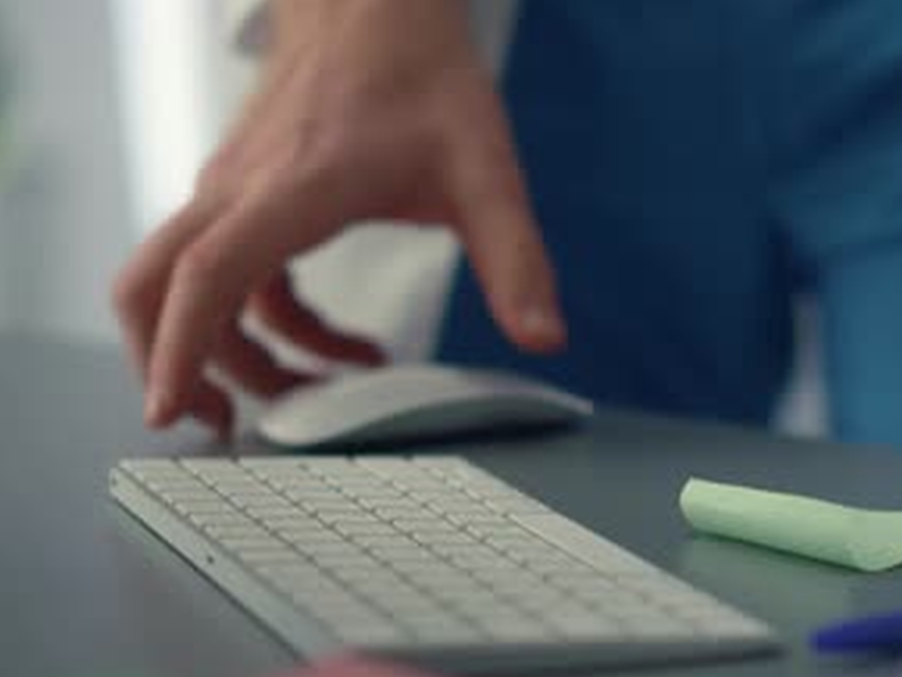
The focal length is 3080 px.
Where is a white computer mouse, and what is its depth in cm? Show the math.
Location: (416, 407)
Endpoints: (260, 416), (591, 404)
Size in the image = sqrt((591 - 260)^2 + (416 - 404)^2) = 331 px
Real size: about 12.2 cm
Distance from the camera = focal length * real size / size in the image = 3080 * 12.2 / 331 = 113.5 cm
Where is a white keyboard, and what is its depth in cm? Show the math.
Location: (426, 569)
Endpoints: (113, 494), (775, 644)
Size in the image = sqrt((775 - 113)^2 + (644 - 494)^2) = 679 px
Real size: about 19.1 cm
Distance from the camera = focal length * real size / size in the image = 3080 * 19.1 / 679 = 86.6 cm
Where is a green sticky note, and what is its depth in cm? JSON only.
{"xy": [816, 522], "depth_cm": 91.8}
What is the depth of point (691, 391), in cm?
144.1
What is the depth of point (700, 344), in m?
1.43
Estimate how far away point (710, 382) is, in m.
1.45
